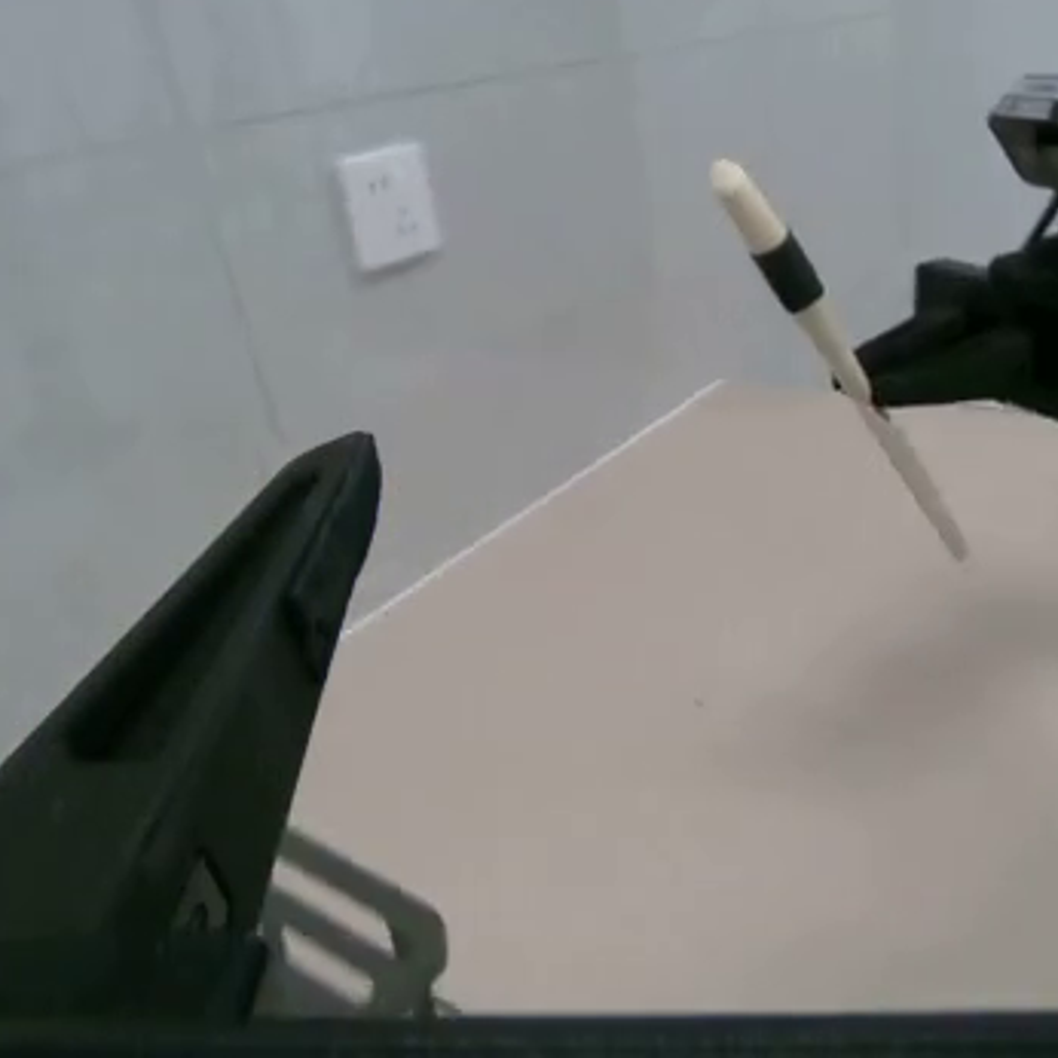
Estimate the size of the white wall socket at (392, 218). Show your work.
Actual size ≈ 8.4 cm
Opposite edges: (378, 150), (401, 261)
Size in the image = √((401 - 378)² + (261 - 150)²) = 113 px
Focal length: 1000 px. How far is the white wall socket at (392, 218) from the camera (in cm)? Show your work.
Distance = focal length × actual size / size in the image = 1000 × 8.4 / 113 = 74.3 cm
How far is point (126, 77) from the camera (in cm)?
58.2
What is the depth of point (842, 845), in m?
0.55
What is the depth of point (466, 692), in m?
0.72
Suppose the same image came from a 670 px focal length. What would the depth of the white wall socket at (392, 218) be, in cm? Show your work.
Distance = focal length × actual size / size in the image = 670 × 8.4 / 113 = 49.8 cm
